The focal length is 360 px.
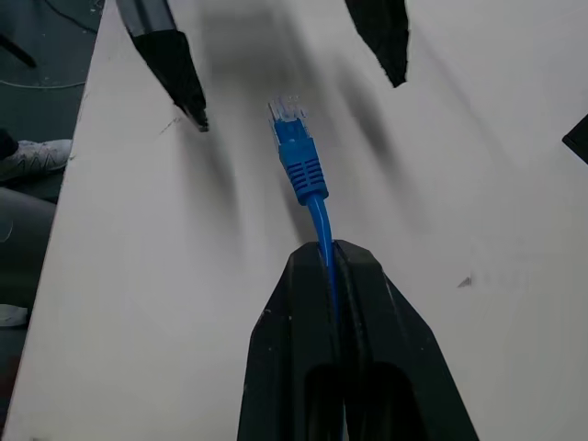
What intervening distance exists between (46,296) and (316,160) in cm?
12.4

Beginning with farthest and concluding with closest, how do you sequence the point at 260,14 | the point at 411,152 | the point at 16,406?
1. the point at 260,14
2. the point at 411,152
3. the point at 16,406

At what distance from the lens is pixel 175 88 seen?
0.134m

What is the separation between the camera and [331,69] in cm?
21.1

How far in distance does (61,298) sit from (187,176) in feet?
0.246

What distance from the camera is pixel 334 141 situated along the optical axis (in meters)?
0.188

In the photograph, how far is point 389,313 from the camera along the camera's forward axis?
0.219 ft

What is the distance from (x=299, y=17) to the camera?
0.229 m

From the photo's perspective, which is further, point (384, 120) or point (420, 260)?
point (384, 120)

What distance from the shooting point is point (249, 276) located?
5.96 inches

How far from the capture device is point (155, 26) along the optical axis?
0.131m

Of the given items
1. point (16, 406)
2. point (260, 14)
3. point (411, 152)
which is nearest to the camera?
point (16, 406)

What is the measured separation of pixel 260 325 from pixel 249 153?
0.423 feet

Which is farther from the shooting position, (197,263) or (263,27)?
(263,27)

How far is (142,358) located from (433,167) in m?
0.158

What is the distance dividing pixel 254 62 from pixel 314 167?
13.0cm

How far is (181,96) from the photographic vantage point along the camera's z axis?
0.135 metres

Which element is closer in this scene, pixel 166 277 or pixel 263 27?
pixel 166 277

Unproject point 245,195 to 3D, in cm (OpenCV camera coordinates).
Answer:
(-2.1, -1.3, 17.2)

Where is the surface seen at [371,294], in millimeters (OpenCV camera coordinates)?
(16, 14, 70)

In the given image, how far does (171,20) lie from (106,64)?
0.098 metres

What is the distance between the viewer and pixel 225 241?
0.160 metres

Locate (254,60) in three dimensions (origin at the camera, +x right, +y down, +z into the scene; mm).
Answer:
(-22, -96, 215)
